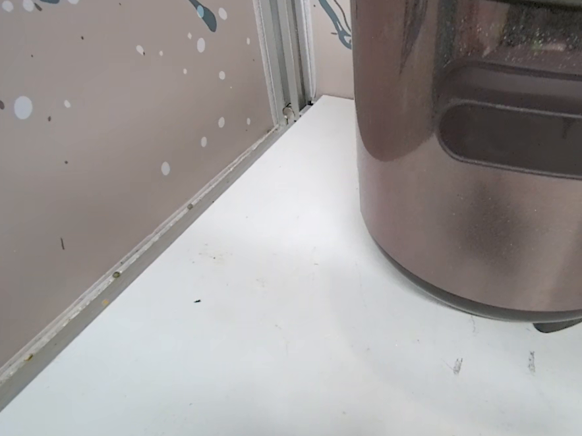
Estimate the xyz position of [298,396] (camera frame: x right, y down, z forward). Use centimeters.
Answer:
(0.5, 8.3, 22.1)

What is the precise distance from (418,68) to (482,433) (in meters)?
0.15

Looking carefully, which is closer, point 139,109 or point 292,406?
point 292,406

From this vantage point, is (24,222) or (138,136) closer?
(24,222)

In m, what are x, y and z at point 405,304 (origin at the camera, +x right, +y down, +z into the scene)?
(0.068, 0.048, 0.252)

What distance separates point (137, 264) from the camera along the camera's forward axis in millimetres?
368

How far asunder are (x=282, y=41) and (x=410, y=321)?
34.8 centimetres

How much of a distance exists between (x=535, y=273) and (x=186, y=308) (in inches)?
7.65

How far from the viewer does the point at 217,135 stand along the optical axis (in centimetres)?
46.1

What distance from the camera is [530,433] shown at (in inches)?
7.17

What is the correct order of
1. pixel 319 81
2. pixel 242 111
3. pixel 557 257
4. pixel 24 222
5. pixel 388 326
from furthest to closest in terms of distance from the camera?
pixel 319 81 > pixel 242 111 > pixel 24 222 > pixel 388 326 > pixel 557 257

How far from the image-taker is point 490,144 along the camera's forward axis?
0.13 meters

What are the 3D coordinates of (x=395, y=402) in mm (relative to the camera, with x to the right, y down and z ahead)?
(51, 85, 208)

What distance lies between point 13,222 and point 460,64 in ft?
0.93

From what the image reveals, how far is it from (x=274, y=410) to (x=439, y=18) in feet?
0.58

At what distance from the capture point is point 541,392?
0.643 feet

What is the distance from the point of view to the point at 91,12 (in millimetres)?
337

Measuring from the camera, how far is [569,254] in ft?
0.56

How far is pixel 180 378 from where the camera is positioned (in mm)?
242

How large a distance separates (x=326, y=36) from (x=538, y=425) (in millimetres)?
417

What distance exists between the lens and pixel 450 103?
0.13m

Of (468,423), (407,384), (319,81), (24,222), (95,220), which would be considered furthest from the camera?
(319,81)

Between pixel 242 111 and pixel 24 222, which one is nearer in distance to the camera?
pixel 24 222
